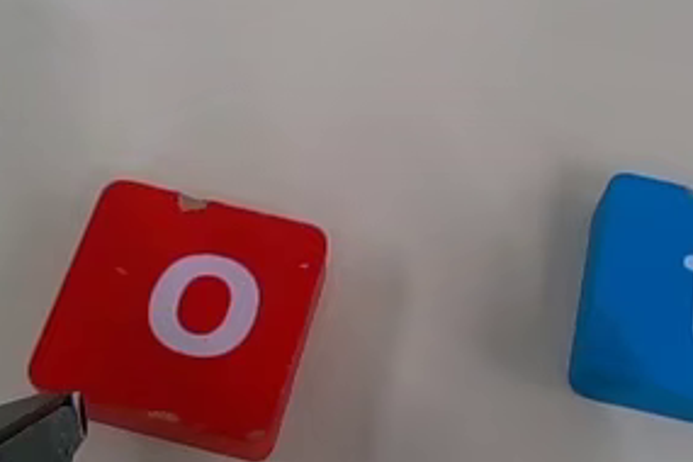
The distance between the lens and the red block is 12.8 cm.
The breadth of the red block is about 3.4 cm.
